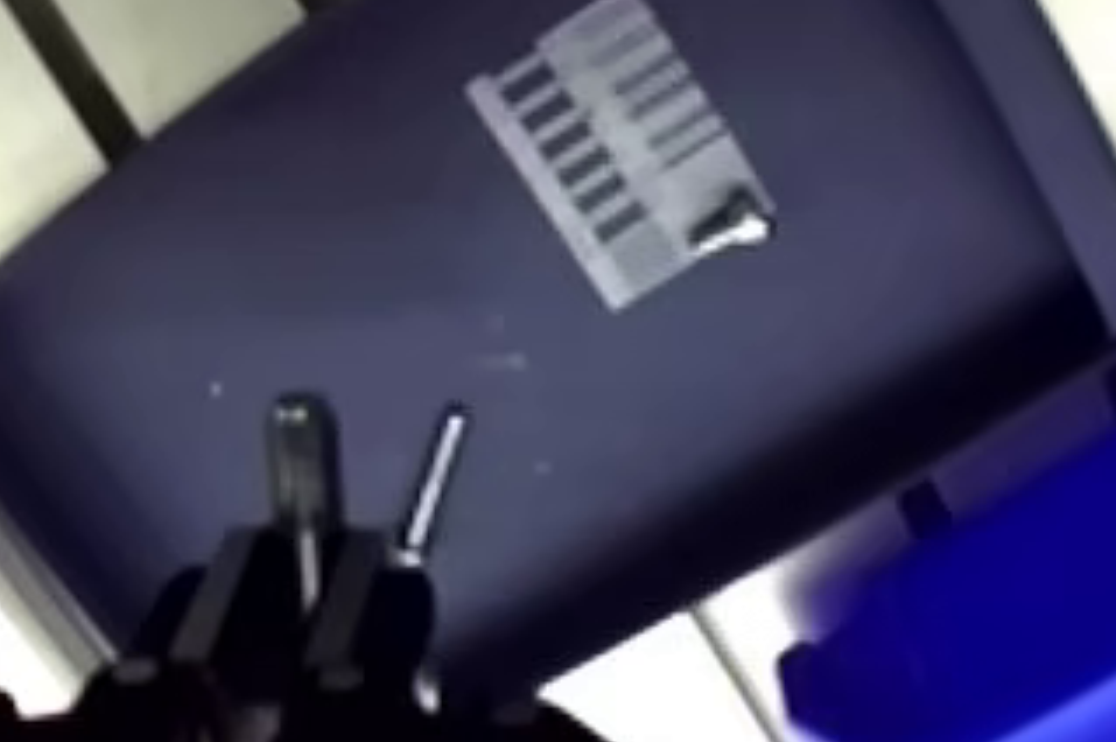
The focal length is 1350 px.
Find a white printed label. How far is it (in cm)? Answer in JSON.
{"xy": [610, 120], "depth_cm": 23.8}
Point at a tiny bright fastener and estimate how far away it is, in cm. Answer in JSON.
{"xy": [732, 225], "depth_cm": 23.7}
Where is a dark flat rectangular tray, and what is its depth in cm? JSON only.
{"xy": [890, 138], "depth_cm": 23.7}
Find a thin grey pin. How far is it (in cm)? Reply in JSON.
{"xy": [428, 481], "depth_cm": 26.1}
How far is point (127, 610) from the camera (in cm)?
26.7
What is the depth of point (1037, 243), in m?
0.24
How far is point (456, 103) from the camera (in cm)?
23.7
